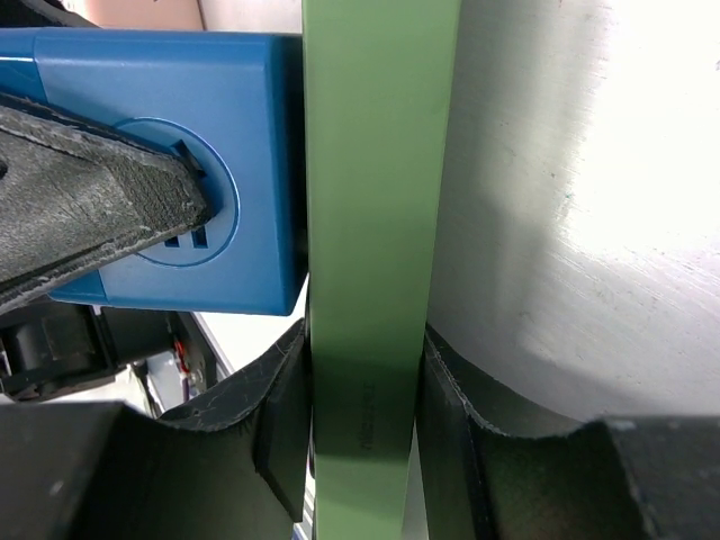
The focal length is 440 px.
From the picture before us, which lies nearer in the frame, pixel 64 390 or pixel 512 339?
pixel 512 339

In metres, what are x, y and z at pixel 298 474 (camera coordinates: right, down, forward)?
(-0.017, 0.047, 0.105)

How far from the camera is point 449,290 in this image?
0.136 m

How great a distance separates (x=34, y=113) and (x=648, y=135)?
0.377ft

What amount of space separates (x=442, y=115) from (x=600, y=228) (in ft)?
0.138

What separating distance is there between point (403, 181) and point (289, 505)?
73 mm

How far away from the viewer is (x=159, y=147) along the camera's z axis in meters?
0.088

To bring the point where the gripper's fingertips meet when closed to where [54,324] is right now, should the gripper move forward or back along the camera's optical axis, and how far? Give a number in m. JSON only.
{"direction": "forward", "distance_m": 0.221}

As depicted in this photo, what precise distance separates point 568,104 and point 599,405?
0.070m

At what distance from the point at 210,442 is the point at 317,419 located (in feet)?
0.234

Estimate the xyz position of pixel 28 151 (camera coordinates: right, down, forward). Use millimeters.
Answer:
(-62, -23, 80)

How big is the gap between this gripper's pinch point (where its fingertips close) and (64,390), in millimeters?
366

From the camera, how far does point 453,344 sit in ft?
0.463

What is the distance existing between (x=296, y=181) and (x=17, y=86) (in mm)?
57

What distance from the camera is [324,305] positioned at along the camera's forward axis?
0.105 meters

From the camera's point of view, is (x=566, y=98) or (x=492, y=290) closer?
(x=566, y=98)

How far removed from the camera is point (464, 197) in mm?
122

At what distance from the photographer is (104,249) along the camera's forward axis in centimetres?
8.7

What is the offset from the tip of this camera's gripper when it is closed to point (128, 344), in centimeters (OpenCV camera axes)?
(-22.6, 4.6, 26.5)

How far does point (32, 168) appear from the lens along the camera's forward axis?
8.0 centimetres

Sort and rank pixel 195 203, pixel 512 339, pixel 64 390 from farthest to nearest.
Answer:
pixel 64 390, pixel 512 339, pixel 195 203

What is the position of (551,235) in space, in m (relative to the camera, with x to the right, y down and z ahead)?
(0.043, -0.010, 0.104)

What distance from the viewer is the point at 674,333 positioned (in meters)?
0.088

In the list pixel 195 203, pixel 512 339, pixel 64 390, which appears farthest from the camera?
pixel 64 390

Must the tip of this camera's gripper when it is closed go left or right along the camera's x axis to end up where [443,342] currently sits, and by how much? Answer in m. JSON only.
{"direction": "right", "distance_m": 0.021}

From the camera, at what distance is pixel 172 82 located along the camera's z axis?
3.28 inches

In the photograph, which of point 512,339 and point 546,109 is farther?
point 512,339
